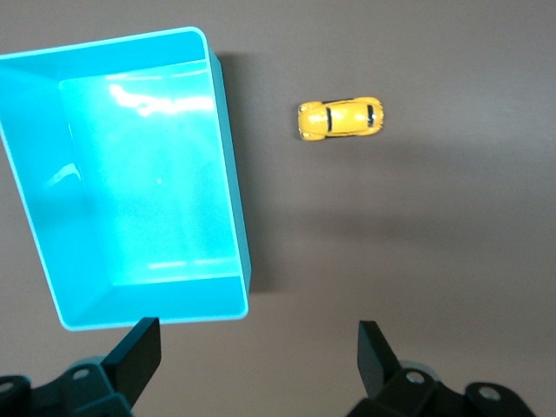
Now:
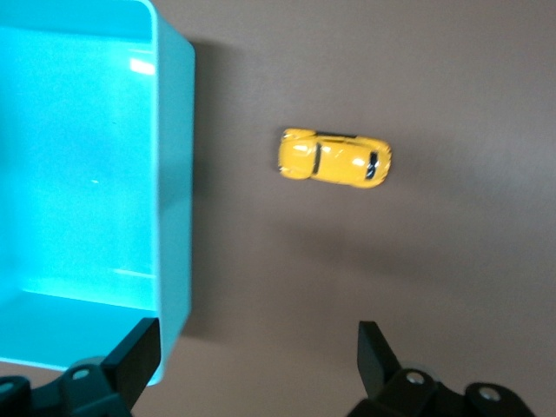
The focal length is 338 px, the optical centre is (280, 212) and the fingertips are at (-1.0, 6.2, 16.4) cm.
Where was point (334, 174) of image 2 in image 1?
[343, 129]
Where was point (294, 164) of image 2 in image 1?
[313, 129]
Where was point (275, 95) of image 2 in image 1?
[286, 82]
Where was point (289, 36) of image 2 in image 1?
[288, 36]
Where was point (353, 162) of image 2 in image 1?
[355, 118]
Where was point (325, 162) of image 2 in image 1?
[335, 122]
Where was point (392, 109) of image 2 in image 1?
[375, 72]
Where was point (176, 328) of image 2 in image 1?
[247, 286]
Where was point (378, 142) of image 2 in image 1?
[371, 99]
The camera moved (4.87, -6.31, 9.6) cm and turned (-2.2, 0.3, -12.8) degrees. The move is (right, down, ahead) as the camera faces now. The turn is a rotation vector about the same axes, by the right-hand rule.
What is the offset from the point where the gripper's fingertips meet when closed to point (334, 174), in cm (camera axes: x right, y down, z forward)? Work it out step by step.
Same point in image 1: (343, 129)
Lens distortion: small
With the camera's turn undone = (343, 129) rotated by (2.2, -0.3, 12.8) degrees = (360, 131)
Shift in y = 131 - 174 = -43 px
Pixels from centre = 131 - 212 = -81 px
Depth = (focal length * move down - pixels from centre * move ahead) / shift = (338 * (-6.31) - (-81) * 9.6) / (-43) = (-2132.78 - (-777.6)) / (-43) = -1355.18 / (-43) = 31.5 cm
Right of the camera = (x - centre x) * depth / focal length = (334 - 280) * 31.5 / 338 = 5.0 cm
Down from the camera = (y - centre y) * depth / focal length = (174 - 212) * 31.5 / 338 = -3.5 cm
From the fingertips = (right, down, depth) - fingertips = (5.0, -3.5, 31.5) - (-1.0, 6.2, 16.4) = (6.0, -9.7, 15.1) cm
Between the fingers? no
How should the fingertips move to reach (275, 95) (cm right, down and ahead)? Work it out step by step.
Same point in image 1: (286, 82)
Lens distortion: small
With the camera's turn undone = (286, 82) rotated by (2.2, -0.3, 12.8) degrees = (315, 71)
Shift in x = 315 - 275 = 40 px
Pixels from centre = 315 - 280 = 35 px
Depth = (focal length * move right - pixels from centre * move ahead) / shift = (338 * 4.87 - 35 * 9.6) / 40 = (1646.06 - 336) / 40 = 1310.06 / 40 = 32.8 cm
Right of the camera = (x - centre x) * depth / focal length = (275 - 280) * 32.8 / 338 = -0.5 cm
Down from the camera = (y - centre y) * depth / focal length = (95 - 212) * 32.8 / 338 = -11.4 cm
From the fingertips = (right, down, depth) - fingertips = (-0.5, -11.4, 32.8) - (-1.0, 6.2, 16.4) = (0.5, -17.6, 16.4) cm
Between the fingers? no
